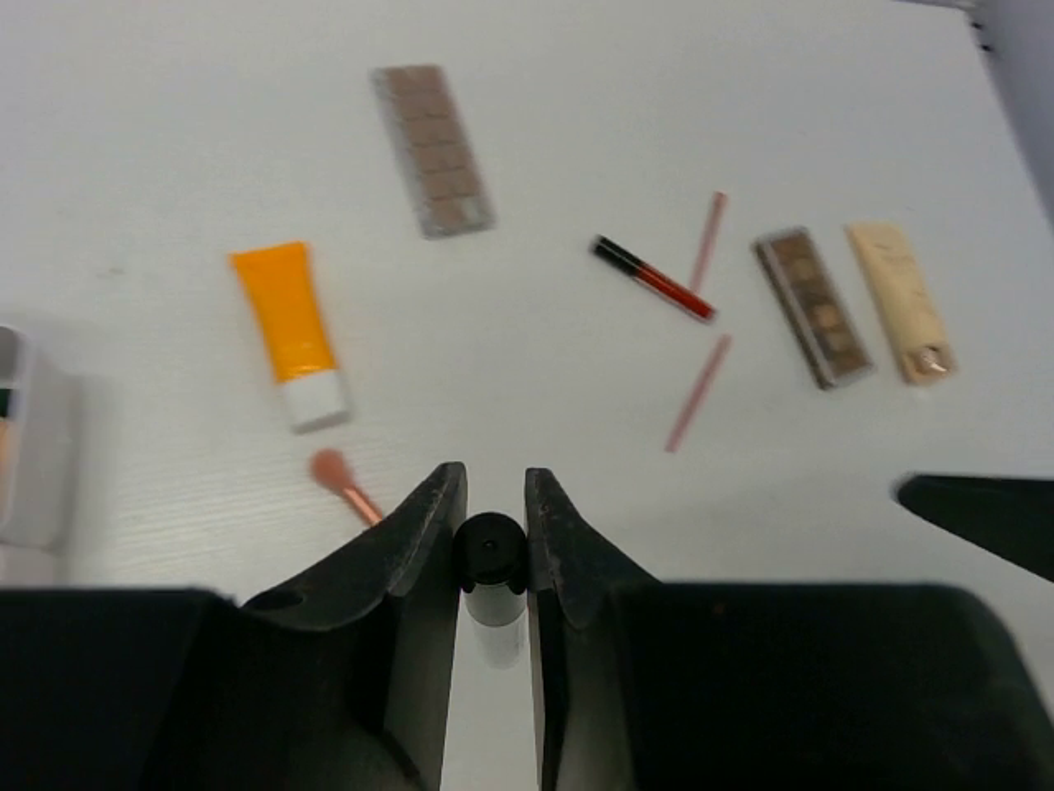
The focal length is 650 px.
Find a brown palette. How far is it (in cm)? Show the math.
Position in the image: (433, 152)
Endpoints: (398, 160), (467, 137)
Apparent size = sqrt((467 - 398)^2 + (160 - 137)^2) = 73 px
Real size: about 5.1 cm
Distance from the camera = focal length * real size / apparent size = 650 * 5.1 / 73 = 45.4 cm
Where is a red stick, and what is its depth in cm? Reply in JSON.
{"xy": [718, 353], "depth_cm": 46.9}
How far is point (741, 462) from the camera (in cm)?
44.9
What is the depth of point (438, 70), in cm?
47.1
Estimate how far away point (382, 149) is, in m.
0.442
